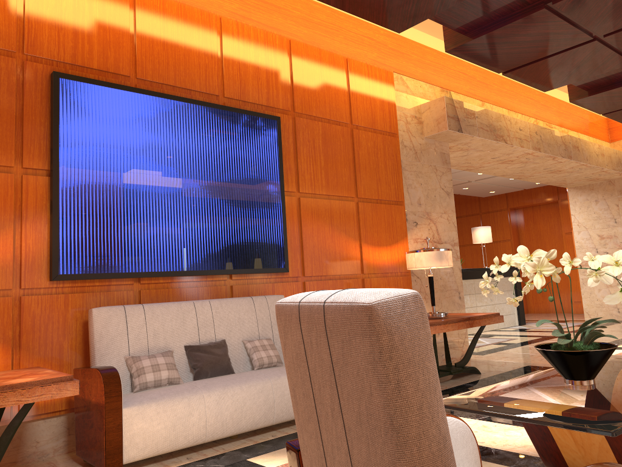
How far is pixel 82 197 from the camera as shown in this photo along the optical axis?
12.3ft

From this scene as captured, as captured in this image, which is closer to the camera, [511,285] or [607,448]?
[607,448]

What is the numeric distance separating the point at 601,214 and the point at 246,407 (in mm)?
9710

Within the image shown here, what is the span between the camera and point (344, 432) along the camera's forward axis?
42.8 inches

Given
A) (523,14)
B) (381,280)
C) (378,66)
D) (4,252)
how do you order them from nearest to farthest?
(4,252) < (523,14) < (381,280) < (378,66)

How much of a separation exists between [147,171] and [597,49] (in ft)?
15.7

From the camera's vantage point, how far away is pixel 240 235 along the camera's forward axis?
4.57 m

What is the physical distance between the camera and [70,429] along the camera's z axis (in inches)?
141

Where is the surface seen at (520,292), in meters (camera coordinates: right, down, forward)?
(4.12, 1.59, 10.61)

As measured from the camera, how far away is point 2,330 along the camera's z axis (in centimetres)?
337

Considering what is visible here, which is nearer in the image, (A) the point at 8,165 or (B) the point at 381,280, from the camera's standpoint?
(A) the point at 8,165

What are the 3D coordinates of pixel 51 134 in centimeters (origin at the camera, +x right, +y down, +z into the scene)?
(-179, -54, 372)

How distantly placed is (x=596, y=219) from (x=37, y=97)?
34.7 ft

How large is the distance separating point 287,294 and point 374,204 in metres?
1.54

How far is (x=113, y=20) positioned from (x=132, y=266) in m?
1.90

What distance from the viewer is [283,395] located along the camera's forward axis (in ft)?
12.4

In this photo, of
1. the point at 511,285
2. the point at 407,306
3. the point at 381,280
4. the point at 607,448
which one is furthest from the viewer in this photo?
the point at 511,285

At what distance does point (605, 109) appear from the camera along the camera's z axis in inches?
308

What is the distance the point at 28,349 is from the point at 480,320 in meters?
3.93

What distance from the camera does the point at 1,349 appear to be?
335cm

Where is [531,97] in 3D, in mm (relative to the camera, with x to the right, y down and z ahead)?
(3596, -1860, 8766)

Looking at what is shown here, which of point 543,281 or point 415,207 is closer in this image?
point 543,281

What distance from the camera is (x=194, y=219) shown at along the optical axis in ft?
14.1
